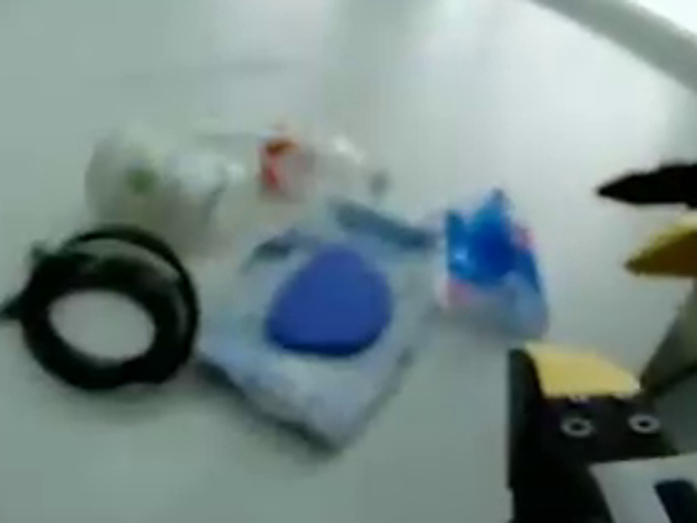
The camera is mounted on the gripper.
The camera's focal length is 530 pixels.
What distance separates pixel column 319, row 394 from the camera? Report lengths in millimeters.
298
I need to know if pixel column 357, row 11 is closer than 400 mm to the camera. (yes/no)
No.
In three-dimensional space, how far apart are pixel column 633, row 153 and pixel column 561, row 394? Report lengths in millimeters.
868
